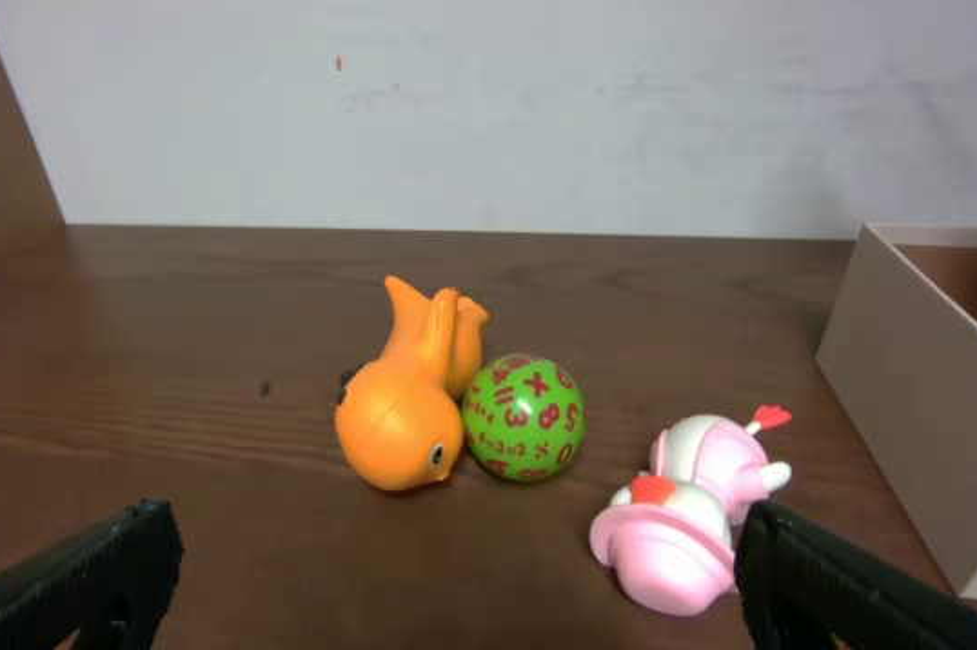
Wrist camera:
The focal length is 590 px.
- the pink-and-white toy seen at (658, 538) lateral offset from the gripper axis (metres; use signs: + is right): +0.088
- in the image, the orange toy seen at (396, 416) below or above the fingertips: above
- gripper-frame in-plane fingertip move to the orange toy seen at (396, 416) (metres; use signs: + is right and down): -0.025, +0.099
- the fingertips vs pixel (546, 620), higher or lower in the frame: higher
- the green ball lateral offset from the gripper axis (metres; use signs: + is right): +0.037
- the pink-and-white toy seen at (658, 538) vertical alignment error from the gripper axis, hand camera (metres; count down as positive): +0.115
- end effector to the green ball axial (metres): 0.178
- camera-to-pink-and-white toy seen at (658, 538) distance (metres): 0.244
